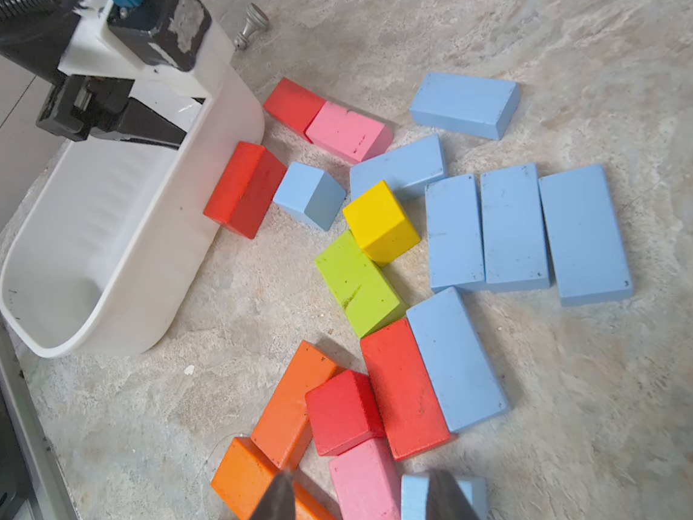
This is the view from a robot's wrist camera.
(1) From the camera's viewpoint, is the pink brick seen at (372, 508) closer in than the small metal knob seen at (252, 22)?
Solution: yes
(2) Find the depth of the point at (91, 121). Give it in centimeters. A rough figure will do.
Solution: Somewhere near 26 centimeters.
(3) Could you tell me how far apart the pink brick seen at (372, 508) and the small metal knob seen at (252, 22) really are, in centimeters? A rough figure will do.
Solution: I'd say 40 centimeters.
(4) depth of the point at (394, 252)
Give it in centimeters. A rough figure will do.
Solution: Depth: 25 centimeters.
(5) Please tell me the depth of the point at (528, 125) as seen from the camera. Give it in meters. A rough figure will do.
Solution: Its depth is about 0.24 meters.
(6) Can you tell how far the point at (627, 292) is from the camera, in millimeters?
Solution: It's about 177 millimeters away.
